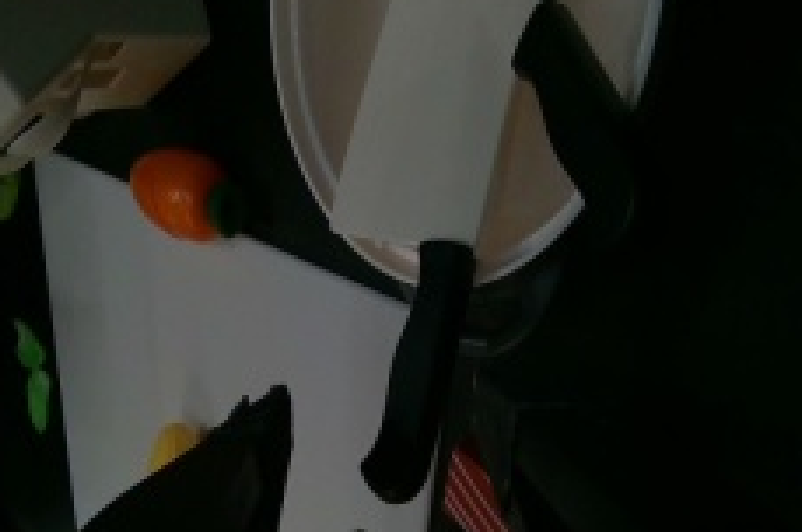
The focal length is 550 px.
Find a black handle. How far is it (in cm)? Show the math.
Position in the image: (397, 467)
Edges: (393, 364), (450, 380)
Apparent size = sqrt((450 - 393)^2 + (380 - 364)^2) = 59 px
Real size: about 1.5 cm
Depth = focal length * real size / apparent size = 550 * 1.5 / 59 = 14.0 cm
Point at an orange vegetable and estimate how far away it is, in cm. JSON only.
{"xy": [180, 190], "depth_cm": 27.9}
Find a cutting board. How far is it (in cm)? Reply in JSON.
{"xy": [152, 327], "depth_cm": 37.0}
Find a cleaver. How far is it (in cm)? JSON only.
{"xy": [429, 166], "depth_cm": 15.8}
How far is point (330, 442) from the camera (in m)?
0.282
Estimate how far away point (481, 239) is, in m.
0.149
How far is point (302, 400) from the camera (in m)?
0.289
